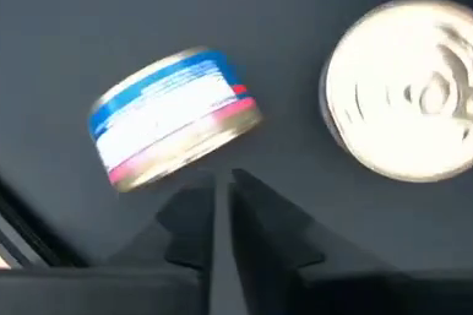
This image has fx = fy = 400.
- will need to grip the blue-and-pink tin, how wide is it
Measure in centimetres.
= 4.7
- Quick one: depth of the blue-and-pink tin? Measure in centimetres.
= 17.2
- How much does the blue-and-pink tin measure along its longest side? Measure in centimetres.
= 7.4
